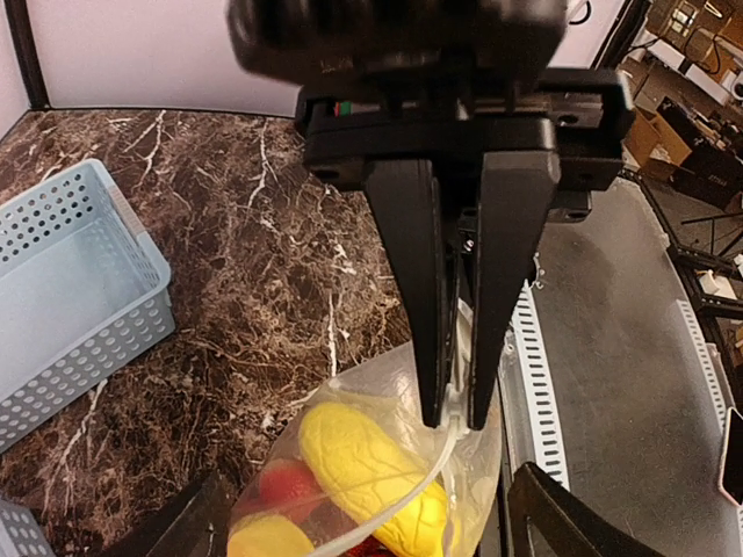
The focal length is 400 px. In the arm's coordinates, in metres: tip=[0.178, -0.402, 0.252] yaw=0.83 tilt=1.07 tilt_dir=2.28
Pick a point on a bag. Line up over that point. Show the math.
Bag: at (356, 470)
Spot straight below the gripper: (309, 521)
Offset right in the picture ≈ 0.012 m
Offset up in the picture ≈ 0.021 m
Picture right, in the arm's axes = (cos(yaw), sin(yaw)) = (cos(0.83), sin(0.83)) = (0.675, 0.738)
Picture up, in the arm's axes = (-sin(yaw), cos(yaw)) = (-0.738, 0.675)
Move = offset right × picture right + offset up × picture up = 0.012 × (0.675, 0.738) + 0.021 × (-0.738, 0.675) = (-0.007, 0.023) m
New position = tip + move = (0.178, -0.402) + (-0.007, 0.023) = (0.171, -0.379) m
Length of the move = √((-0.007)² + 0.023²) = 0.024 m
Lined up before the move (within 0.02 m)? 0.024 ≥ 0.02, so no
